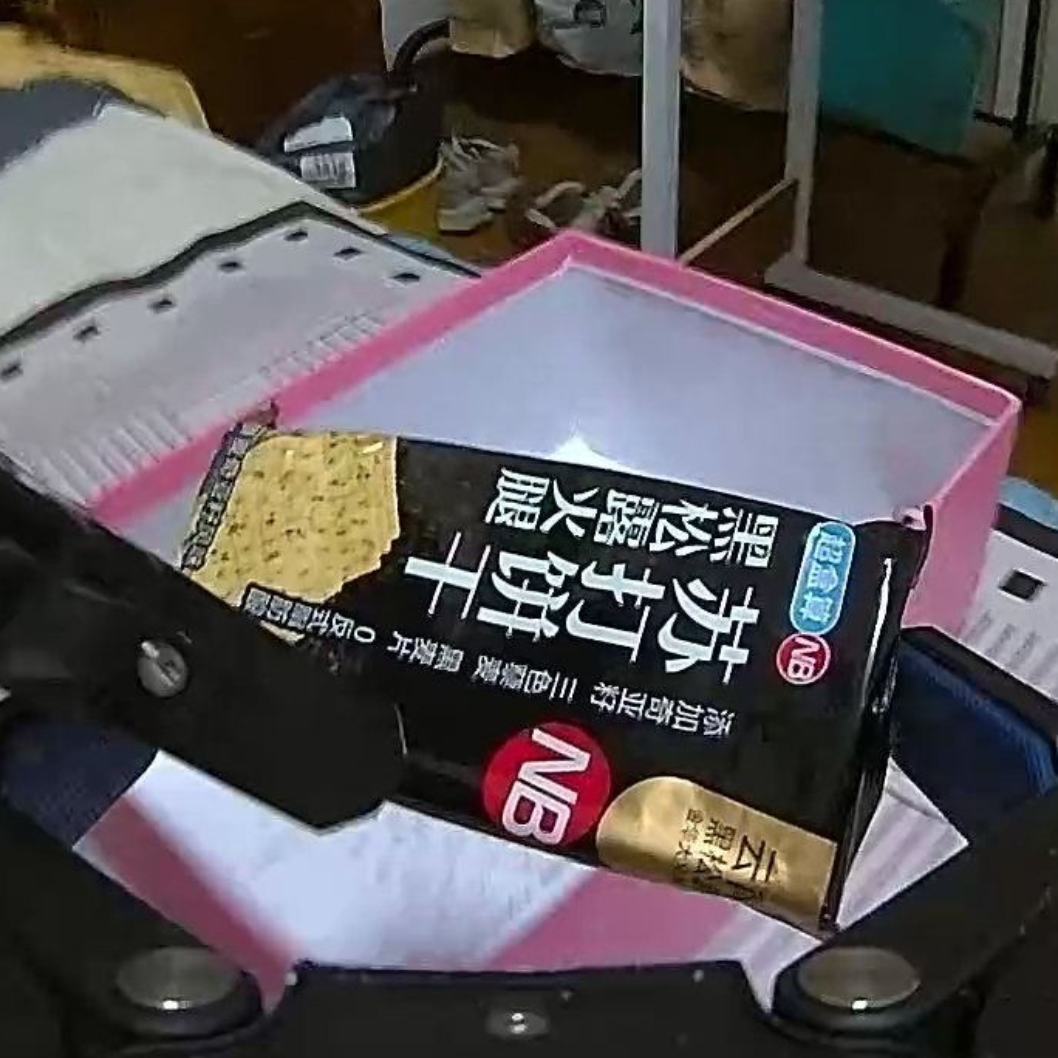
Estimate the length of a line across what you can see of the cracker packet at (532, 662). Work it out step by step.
Real size ≈ 4.8 cm
Opposite edges: (502, 834), (569, 462)
Size in pixels = sqrt((569 - 502)^2 + (834 - 462)^2) = 378 px
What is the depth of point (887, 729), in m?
0.120
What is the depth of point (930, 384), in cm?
38.1
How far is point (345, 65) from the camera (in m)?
1.344
